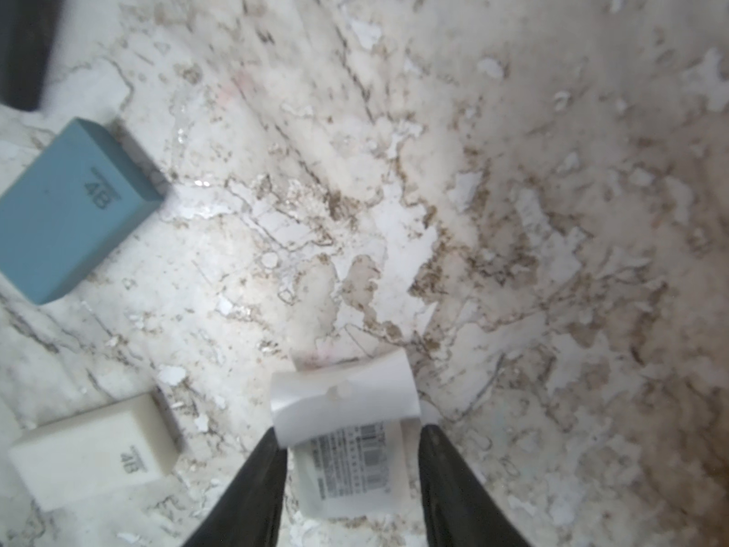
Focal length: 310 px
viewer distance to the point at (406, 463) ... 10.7cm
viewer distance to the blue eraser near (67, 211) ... 7.4cm
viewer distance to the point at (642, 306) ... 9.9cm
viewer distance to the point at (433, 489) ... 8.7cm
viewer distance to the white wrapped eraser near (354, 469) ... 9.7cm
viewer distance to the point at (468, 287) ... 9.5cm
